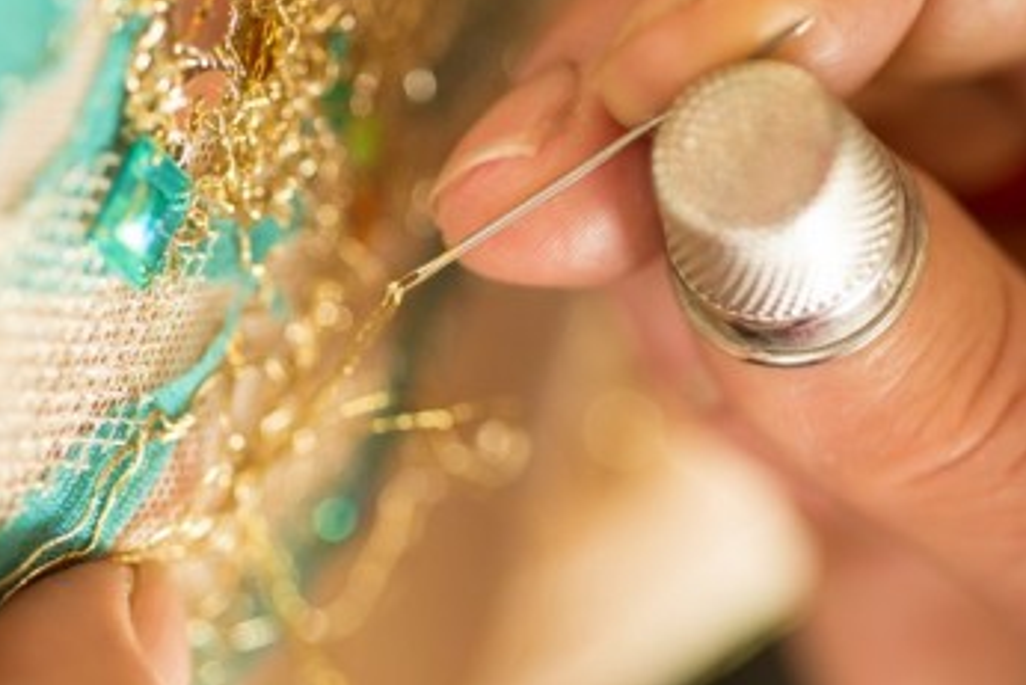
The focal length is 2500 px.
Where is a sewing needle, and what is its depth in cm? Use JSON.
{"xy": [561, 182], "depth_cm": 15.8}
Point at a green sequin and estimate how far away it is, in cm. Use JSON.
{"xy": [143, 212], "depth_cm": 15.0}
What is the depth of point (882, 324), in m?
0.154
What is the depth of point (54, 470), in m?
0.150
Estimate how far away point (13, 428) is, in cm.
15.0
